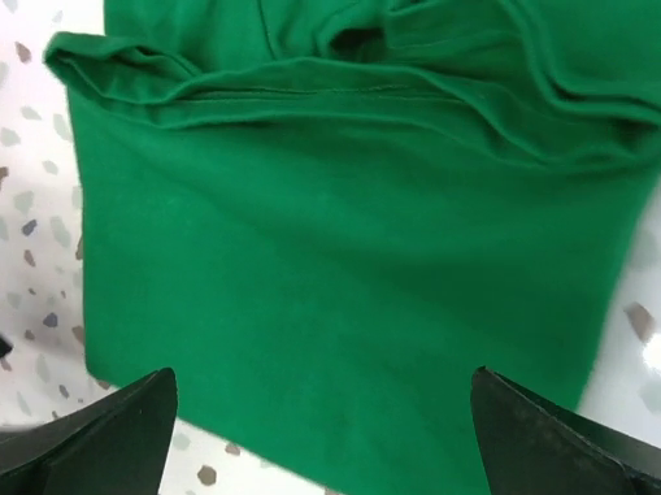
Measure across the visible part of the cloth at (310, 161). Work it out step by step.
True size ≈ 22.4 cm
Endpoints: (47, 54), (613, 285)
Size in pixels = √((613 − 47)² + (285 − 54)²) = 611 px
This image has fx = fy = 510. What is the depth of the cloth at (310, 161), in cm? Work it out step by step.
Distance = focal length × true size / size in pixels = 510 × 22.4 / 611 = 18.7 cm
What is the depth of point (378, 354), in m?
0.212
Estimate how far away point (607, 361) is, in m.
0.181
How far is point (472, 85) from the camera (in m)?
0.159
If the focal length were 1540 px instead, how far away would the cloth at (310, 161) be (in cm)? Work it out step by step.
Distance = focal length × true size / size in pixels = 1540 × 22.4 / 611 = 56.5 cm
